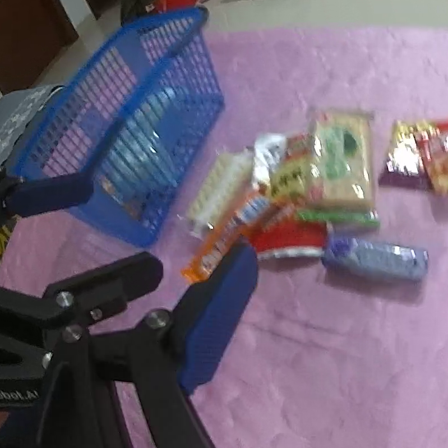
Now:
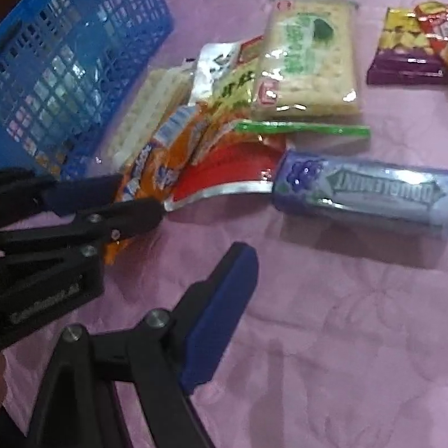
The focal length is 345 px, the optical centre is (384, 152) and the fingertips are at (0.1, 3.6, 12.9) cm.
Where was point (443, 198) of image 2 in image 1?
[419, 266]
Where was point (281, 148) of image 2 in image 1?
[324, 227]
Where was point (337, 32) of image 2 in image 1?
[359, 144]
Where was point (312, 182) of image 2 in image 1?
[346, 253]
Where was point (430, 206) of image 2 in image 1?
[411, 270]
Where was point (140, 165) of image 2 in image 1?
[227, 232]
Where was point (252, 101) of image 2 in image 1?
[306, 196]
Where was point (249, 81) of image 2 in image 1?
[300, 178]
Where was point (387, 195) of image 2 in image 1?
[388, 262]
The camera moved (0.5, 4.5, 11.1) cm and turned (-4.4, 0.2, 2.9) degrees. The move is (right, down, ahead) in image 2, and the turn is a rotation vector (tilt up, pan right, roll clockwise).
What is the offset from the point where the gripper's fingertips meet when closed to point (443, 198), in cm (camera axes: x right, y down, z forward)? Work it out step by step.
Match in image 1: (419, 266)
Lens distortion: too large to triangulate
Depth by eye ≈ 13.4 cm
Right of the camera = (x − centre x) × depth / focal length = (443 − 384) × 13.4 / 345 = 2.3 cm
Down from the camera = (y − centre y) × depth / focal length = (198 − 152) × 13.4 / 345 = 1.8 cm
Offset = (right, down, depth) − fingertips = (2.3, 1.8, 13.4) − (0.1, 3.6, 12.9) = (2.2, -1.8, 0.5) cm
If I closed now, would that point be between the fingertips? maybe
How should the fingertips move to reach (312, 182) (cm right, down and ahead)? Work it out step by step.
Match in image 1: (346, 253)
Lens distortion: too large to triangulate
Depth by eye ≈ 14.4 cm
Right of the camera = (x − centre x) × depth / focal length = (312 − 384) × 14.4 / 345 = -3.0 cm
Down from the camera = (y − centre y) × depth / focal length = (182 − 152) × 14.4 / 345 = 1.3 cm
Offset = (right, down, depth) − fingertips = (-3.0, 1.3, 14.4) − (0.1, 3.6, 12.9) = (-3.1, -2.3, 1.5) cm
If I closed now, would that point be between the fingertips? no
